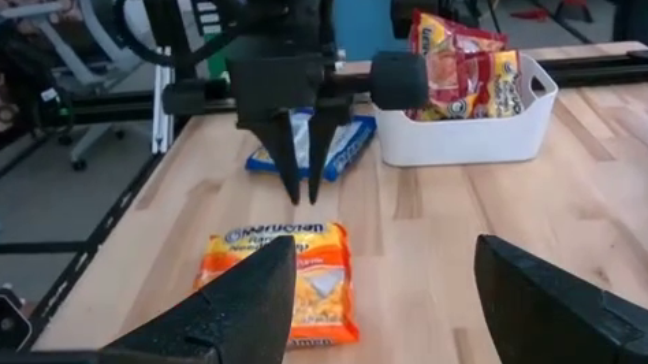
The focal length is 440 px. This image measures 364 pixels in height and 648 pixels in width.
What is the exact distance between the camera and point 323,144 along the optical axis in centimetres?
31.9

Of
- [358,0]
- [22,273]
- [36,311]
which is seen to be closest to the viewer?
[36,311]

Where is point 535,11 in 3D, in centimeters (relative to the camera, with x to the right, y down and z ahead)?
(177.3, -142.8, 359.7)

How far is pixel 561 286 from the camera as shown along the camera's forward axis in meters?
0.074

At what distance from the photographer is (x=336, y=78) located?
0.306 metres

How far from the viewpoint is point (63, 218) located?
2016 millimetres

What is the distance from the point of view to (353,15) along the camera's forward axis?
141.7 centimetres

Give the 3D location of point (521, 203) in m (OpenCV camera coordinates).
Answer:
(0.193, 0.021, 0.421)

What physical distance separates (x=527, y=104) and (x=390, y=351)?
0.324 meters

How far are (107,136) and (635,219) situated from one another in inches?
108.98

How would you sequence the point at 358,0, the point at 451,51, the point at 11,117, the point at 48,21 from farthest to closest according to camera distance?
the point at 11,117 > the point at 48,21 > the point at 358,0 > the point at 451,51

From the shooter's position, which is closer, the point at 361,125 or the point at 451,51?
the point at 451,51

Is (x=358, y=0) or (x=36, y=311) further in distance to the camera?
(x=358, y=0)

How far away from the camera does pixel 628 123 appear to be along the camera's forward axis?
1.711 feet

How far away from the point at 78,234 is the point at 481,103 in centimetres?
187.0

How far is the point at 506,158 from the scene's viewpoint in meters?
0.476

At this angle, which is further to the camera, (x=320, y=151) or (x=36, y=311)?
(x=36, y=311)

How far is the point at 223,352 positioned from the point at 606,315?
56 mm

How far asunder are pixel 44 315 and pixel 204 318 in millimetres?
383

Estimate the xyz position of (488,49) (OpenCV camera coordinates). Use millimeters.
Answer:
(185, -148, 487)

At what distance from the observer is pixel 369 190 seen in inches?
18.55

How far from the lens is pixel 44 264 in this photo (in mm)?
1768

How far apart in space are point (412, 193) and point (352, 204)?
0.210ft
